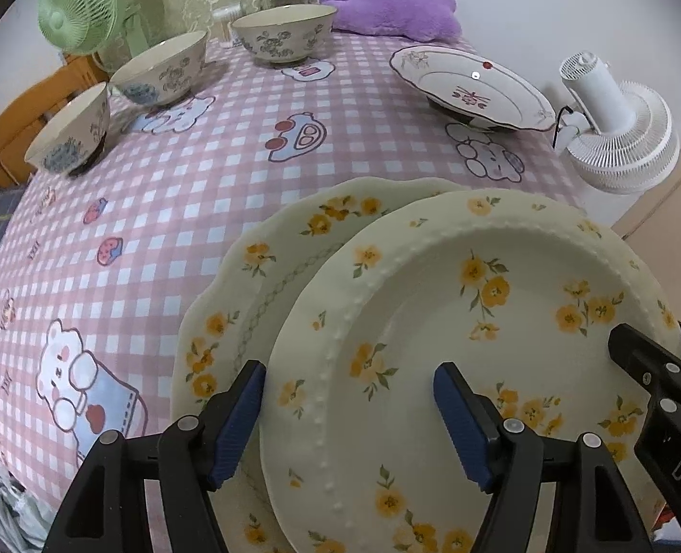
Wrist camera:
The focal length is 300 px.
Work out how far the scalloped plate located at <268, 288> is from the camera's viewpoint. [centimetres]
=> 13.2 cm
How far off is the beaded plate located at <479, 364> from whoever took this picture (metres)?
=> 0.117 m
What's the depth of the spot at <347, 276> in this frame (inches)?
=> 4.5 in
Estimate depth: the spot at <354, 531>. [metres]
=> 0.071 m
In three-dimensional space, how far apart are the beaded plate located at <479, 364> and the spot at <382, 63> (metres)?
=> 0.342 m
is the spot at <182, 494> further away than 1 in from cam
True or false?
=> true
